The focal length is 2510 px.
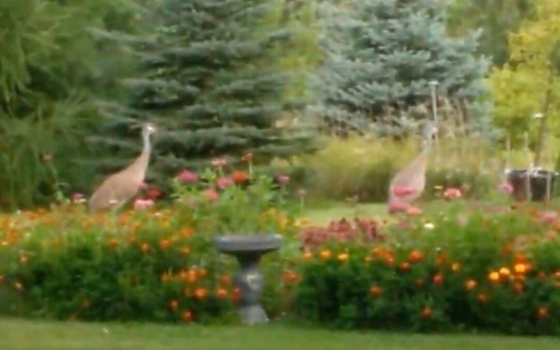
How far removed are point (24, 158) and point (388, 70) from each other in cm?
1144

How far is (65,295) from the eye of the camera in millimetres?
18594

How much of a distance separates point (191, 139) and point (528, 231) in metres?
19.1

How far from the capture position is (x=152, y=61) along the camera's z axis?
3819cm

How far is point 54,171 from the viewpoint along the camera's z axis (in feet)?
117

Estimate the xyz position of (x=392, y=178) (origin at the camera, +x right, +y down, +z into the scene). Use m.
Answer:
(1.66, 0.05, 36.91)

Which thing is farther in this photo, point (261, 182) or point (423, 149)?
point (423, 149)

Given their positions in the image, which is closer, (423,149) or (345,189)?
(423,149)

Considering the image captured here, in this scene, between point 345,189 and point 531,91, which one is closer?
point 345,189

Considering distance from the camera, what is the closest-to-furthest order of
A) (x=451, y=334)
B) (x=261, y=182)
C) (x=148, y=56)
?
1. (x=451, y=334)
2. (x=261, y=182)
3. (x=148, y=56)

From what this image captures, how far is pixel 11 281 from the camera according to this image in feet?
62.0

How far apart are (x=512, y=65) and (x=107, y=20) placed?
25203 millimetres

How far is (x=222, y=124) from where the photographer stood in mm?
37750

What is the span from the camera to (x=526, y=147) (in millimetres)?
48750

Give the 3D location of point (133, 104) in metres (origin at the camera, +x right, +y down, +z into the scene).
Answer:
(-2.24, -1.08, 38.47)

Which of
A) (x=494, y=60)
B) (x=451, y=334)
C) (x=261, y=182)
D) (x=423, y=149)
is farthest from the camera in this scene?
(x=494, y=60)

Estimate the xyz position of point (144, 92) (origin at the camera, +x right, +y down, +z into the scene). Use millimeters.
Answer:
(-2053, -1253, 38187)

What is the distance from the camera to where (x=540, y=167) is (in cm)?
4544

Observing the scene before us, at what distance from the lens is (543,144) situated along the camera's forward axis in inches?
2060

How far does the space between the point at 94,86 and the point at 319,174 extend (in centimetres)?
446

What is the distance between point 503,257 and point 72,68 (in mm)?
24092

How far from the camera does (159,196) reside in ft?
116

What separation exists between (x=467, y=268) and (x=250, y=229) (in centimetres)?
296
